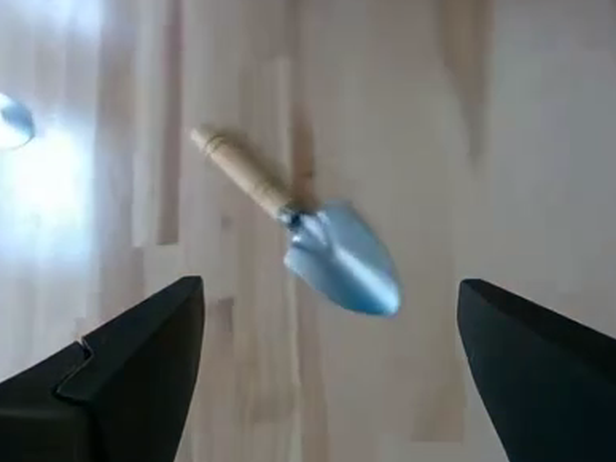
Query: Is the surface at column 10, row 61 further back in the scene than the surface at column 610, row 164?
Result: yes
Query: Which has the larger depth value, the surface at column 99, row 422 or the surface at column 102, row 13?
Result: The surface at column 102, row 13 is more distant.
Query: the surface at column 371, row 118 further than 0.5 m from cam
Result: no
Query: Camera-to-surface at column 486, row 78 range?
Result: I'd estimate 0.271 m.
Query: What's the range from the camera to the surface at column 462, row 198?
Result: Approximately 0.268 m.
